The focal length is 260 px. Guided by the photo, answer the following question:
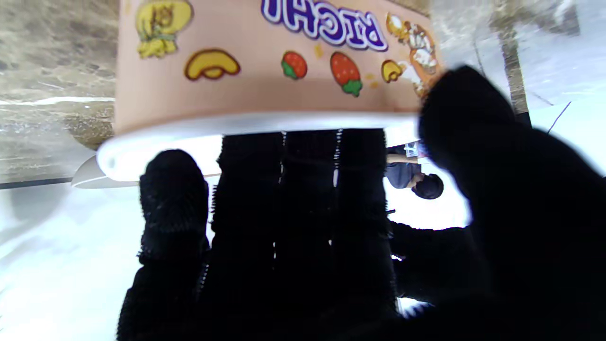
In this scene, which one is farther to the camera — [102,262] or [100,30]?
[102,262]

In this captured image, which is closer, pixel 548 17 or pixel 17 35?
pixel 17 35

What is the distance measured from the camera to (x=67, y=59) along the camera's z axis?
0.110m

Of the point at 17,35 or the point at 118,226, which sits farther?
the point at 118,226

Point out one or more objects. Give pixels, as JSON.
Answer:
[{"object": "bento box", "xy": [265, 61]}]

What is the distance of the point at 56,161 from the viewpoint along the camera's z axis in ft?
0.999

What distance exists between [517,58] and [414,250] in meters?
0.200

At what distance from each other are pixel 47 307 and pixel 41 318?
1.9 centimetres

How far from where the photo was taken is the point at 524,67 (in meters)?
0.236

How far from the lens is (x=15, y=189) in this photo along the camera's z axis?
1.549ft

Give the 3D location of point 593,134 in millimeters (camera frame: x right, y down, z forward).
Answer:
(890, -105, 752)

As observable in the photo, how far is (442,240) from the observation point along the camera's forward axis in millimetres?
280

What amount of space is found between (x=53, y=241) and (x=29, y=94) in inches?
20.93

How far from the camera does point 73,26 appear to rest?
9.2cm

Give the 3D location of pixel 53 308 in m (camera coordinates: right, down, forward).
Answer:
(-0.466, 0.267, 0.489)

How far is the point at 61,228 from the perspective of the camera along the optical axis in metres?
0.511

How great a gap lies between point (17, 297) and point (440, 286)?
0.690 meters

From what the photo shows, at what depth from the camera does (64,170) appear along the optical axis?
1.220 ft
